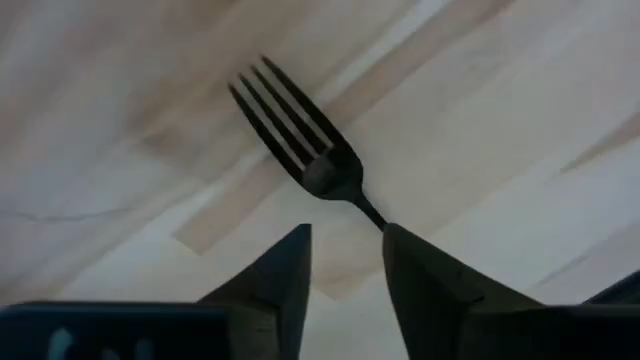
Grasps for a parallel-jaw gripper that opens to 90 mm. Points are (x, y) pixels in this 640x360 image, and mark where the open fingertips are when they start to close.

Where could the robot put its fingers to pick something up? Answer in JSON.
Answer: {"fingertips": [[286, 201], [373, 124]]}

